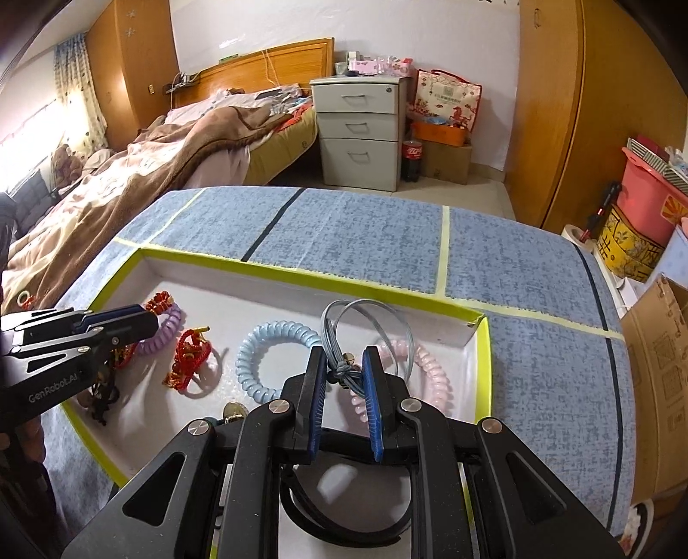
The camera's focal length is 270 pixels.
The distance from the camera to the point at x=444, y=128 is 108.9 cm.
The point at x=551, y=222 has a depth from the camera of 68.4 cm.
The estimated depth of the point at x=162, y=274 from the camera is 19.7 cm.
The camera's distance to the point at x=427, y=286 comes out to 17.6 cm.
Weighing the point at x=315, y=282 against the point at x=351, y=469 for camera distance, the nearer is the point at x=351, y=469.
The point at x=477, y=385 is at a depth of 10.7 cm.
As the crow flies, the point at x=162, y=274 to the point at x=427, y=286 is 22.0 cm.
